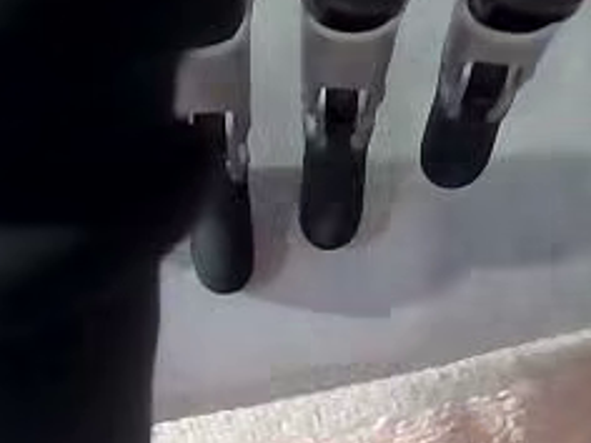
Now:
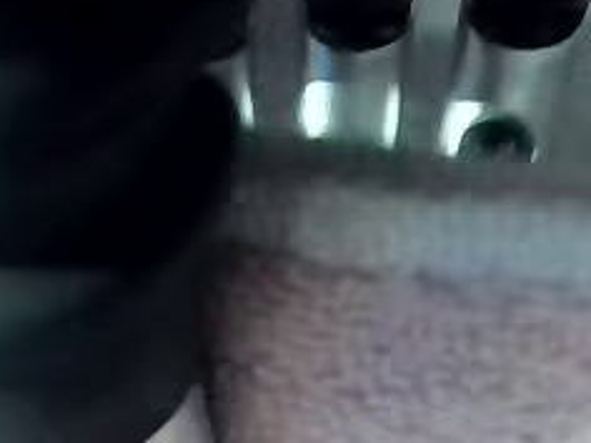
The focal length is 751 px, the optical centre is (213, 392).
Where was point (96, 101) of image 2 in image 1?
on the gripper
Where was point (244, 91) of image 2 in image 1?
hidden
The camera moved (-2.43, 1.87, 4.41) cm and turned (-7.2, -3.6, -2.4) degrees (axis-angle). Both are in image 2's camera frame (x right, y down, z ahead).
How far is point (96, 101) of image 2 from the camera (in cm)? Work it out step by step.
Match in image 1: it moves with the camera, so can't triangulate
Depth by eye ~ 6.0 cm
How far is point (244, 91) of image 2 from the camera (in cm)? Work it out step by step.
Match in image 1: hidden, so can't triangulate
Depth by eye ~ 12.6 cm
